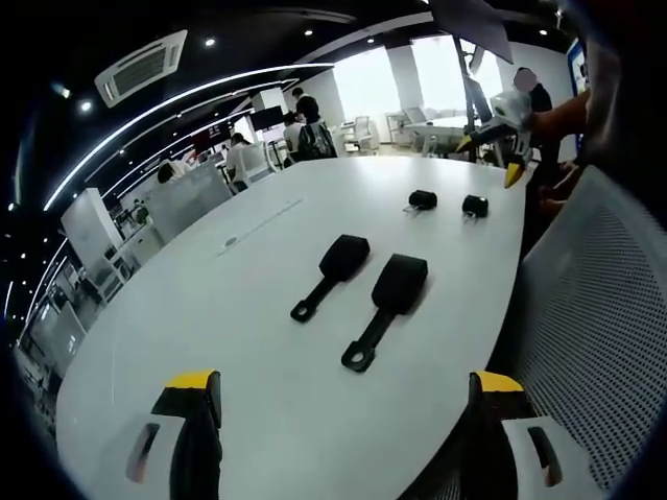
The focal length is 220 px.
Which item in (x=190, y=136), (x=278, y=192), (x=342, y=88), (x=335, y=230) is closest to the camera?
(x=335, y=230)

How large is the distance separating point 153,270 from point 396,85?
14.938 ft

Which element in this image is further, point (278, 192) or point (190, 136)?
point (190, 136)

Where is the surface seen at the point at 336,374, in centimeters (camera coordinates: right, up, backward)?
(0.2, -12.6, -20.1)

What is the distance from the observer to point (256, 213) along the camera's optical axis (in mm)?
630

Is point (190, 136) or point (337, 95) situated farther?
point (190, 136)

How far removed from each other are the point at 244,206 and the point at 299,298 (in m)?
0.550

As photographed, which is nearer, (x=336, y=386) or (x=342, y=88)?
(x=336, y=386)

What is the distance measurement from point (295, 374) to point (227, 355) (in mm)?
111

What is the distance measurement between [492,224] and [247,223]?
1.914 ft

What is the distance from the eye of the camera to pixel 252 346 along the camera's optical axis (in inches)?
10.03

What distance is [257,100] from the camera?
4231mm

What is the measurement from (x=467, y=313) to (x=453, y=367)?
69 millimetres

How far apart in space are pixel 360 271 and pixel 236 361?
8.32 inches

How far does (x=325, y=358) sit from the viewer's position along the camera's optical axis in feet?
0.718

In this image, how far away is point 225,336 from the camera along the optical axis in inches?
10.92

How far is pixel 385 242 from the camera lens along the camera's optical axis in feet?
1.157

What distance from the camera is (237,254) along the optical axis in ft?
1.511

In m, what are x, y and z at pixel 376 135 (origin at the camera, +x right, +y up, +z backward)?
(0.813, 2.289, -3.926)

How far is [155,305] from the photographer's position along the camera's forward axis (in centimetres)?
40.2

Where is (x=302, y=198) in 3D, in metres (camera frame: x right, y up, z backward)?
(-0.089, 0.146, -0.617)

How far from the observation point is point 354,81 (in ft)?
11.973

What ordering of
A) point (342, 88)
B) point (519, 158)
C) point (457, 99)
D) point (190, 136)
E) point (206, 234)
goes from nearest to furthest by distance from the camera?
point (519, 158) → point (206, 234) → point (457, 99) → point (342, 88) → point (190, 136)
